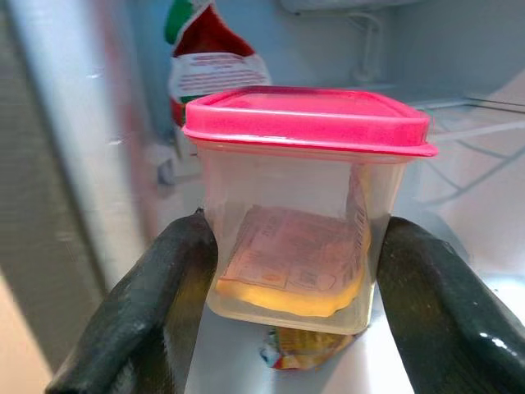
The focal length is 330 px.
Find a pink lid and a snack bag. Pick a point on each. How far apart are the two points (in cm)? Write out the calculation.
Pink lid: at (326, 119), depth ≈ 7.4 cm
Snack bag: at (212, 61), depth ≈ 20.8 cm
Difference in the image plane ≈ 8.2 cm
Depth difference = 20.8 - 7.4 = 13.4 cm
Straight-line distance = √(difference in the image plane² + depth difference²) = √(8.2² + 13.4²) = 15.7 cm
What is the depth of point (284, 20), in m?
0.398
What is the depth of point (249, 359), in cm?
30.4
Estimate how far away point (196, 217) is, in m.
0.101
